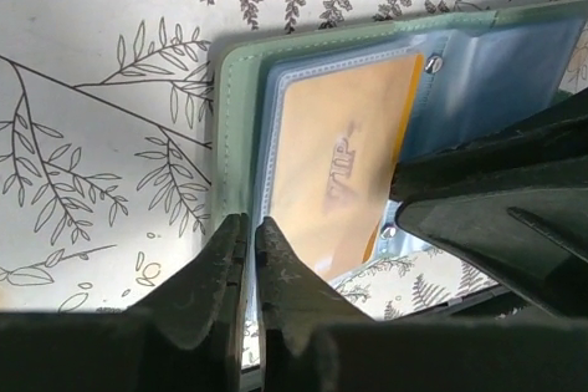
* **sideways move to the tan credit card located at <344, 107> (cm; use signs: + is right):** +2.7
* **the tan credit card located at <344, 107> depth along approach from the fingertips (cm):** 2.7
